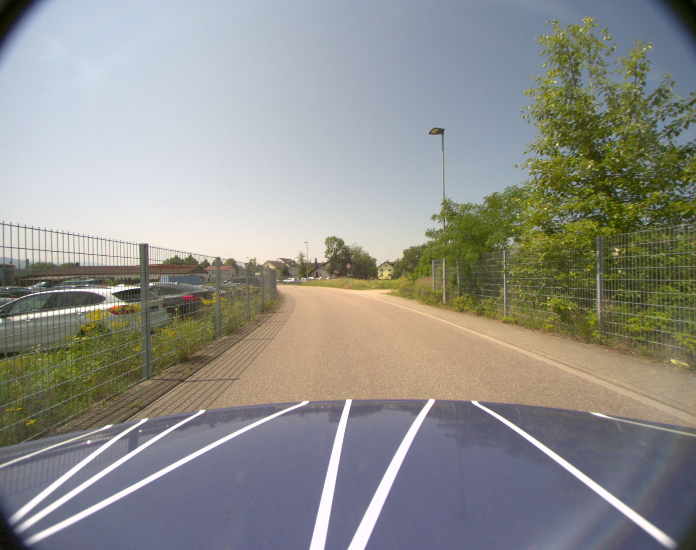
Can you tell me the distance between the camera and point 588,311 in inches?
228

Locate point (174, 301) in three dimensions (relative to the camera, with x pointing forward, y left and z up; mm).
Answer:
(4484, 3207, -432)

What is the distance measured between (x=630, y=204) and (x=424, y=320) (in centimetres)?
585

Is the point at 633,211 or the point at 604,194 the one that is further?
the point at 604,194

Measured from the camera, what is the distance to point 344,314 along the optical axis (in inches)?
420

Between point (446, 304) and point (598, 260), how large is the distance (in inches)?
228

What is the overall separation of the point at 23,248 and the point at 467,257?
978 centimetres

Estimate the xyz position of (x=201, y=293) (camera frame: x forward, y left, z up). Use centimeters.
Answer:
(540, 326, -34)

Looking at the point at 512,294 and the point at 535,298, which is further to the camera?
the point at 512,294

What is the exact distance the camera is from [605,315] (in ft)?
15.1

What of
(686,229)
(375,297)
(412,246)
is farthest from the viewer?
(412,246)

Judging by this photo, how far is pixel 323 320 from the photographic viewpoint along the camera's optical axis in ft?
30.8

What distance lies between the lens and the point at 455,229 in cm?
854

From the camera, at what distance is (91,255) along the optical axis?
298 cm

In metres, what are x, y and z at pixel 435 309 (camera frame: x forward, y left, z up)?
(10.79, -3.81, -1.40)

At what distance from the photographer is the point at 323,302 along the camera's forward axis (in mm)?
15581

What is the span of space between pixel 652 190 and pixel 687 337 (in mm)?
2743

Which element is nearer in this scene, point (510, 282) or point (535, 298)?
point (535, 298)

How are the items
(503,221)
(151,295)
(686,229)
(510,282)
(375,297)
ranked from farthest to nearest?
(375,297)
(503,221)
(510,282)
(686,229)
(151,295)

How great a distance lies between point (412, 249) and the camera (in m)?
75.3

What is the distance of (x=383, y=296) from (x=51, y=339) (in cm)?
1524

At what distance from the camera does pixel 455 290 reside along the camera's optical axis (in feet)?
32.2

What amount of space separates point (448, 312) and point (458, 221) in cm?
356
